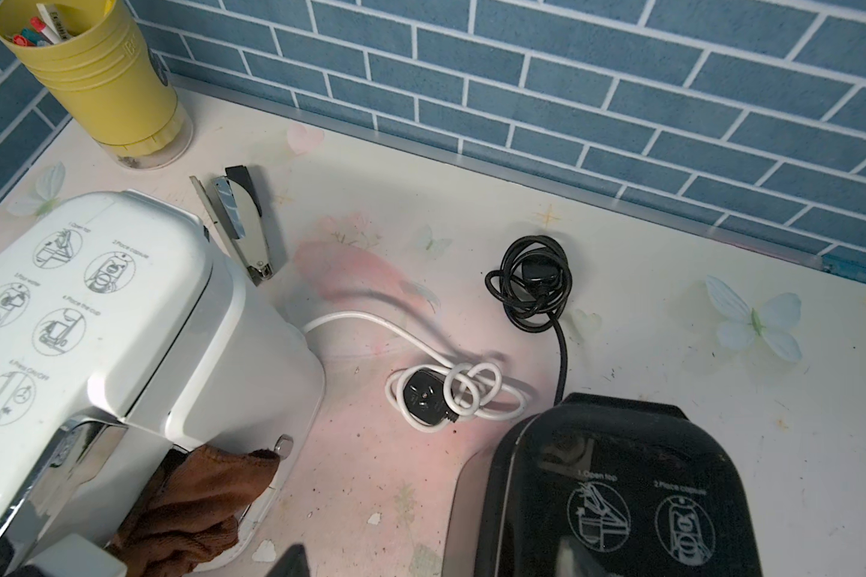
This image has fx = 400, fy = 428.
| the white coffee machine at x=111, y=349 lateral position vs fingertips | Left by 15 centimetres. |
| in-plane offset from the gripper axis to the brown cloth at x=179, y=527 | Left by 15 centimetres, then down by 13 centimetres. |
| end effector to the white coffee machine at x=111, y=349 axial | 10 centimetres. |
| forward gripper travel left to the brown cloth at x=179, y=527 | 11 centimetres. |
